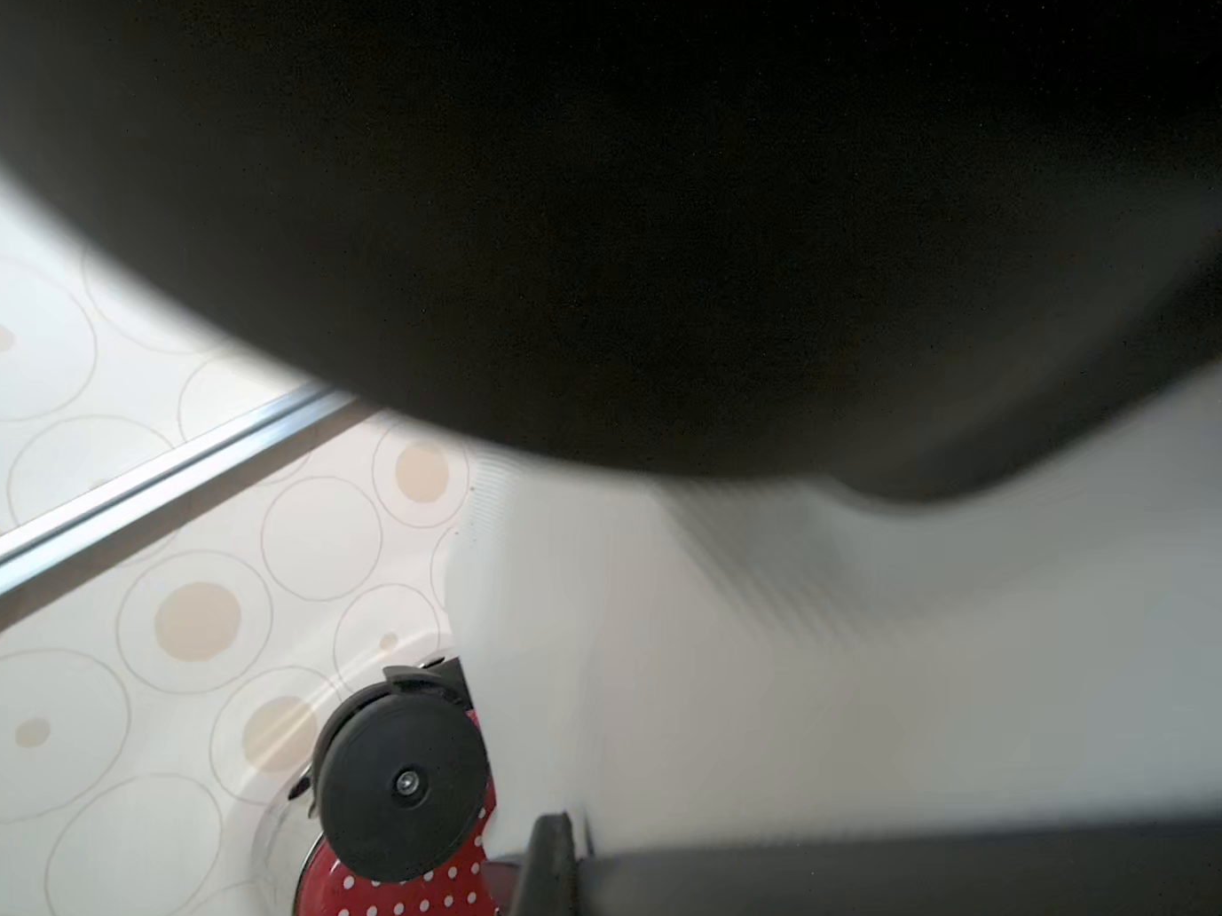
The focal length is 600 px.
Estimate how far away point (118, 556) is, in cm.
44.2
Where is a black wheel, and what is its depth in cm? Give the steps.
Pixel: (400, 777)
Edge pixels: (386, 695), (419, 874)
Apparent size = √((419 - 386)² + (874 - 695)²) = 182 px
Real size ≈ 6.2 cm
Distance from the camera = focal length × real size / apparent size = 600 × 6.2 / 182 = 20.4 cm
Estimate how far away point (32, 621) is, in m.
0.409
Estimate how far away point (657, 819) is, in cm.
9.7
